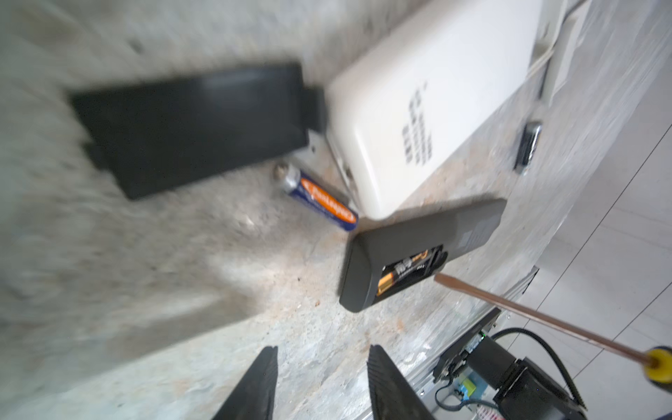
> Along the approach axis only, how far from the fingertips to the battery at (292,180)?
approx. 11 millimeters
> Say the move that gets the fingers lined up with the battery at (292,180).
left by 9 millimeters, up by 65 millimeters
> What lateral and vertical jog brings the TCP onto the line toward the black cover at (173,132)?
left by 36 millimeters, up by 80 millimeters
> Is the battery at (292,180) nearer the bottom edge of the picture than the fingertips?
no
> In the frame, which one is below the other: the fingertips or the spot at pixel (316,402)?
the spot at pixel (316,402)
